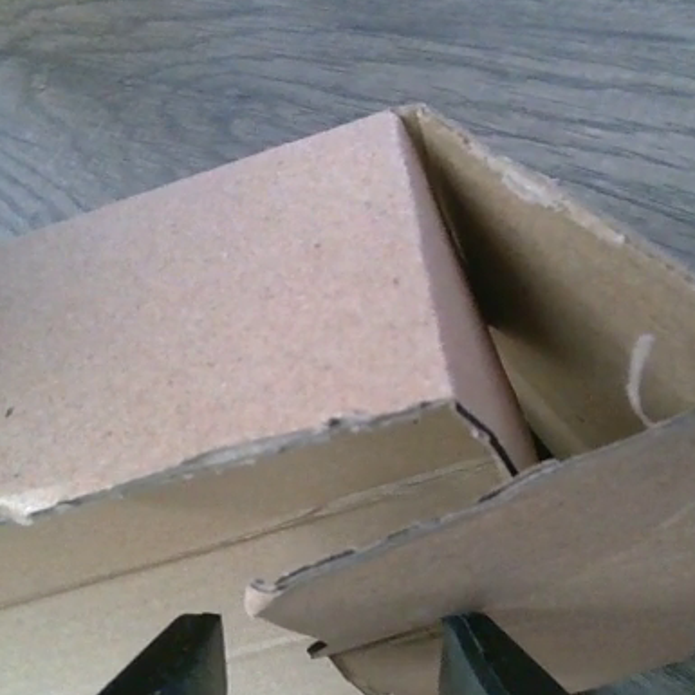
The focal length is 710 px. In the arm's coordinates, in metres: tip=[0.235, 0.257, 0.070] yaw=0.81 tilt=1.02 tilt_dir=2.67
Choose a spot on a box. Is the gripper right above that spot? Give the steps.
Box: at (275, 367)
Going straight down, the gripper lands at: (333, 656)
Gap right in the image ≈ 0.012 m, after correcting for the viewing angle (in raw pixels, the point is left of the landing spot)
Gap up in the image ≈ 0.019 m
Image right, in the arm's axes = (cos(yaw), sin(yaw)) = (cos(0.81), sin(0.81)) = (0.689, 0.724)
Image up, in the arm's axes = (-sin(yaw), cos(yaw)) = (-0.724, 0.689)
Move = gap right × image right + gap up × image up = 0.012 × (0.689, 0.724) + 0.019 × (-0.724, 0.689) = (-0.005, 0.022) m
Target = tip + move = (0.235, 0.257) + (-0.005, 0.022) = (0.230, 0.279) m
Length of the move = √((-0.005)² + 0.022²) = 0.023 m
Lined up (within 0.02 m)? 0.023 ≥ 0.02, so no
